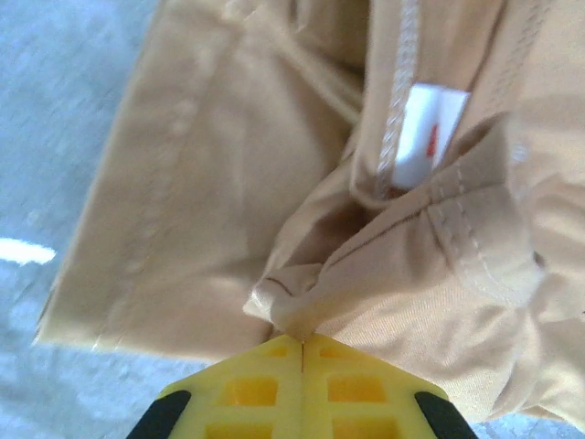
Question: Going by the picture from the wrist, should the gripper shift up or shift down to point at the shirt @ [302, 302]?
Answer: Up

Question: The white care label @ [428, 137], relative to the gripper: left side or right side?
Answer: Right

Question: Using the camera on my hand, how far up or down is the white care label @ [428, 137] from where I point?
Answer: Up 5.0 centimetres

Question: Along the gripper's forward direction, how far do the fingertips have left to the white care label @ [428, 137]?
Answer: About 2.8 centimetres

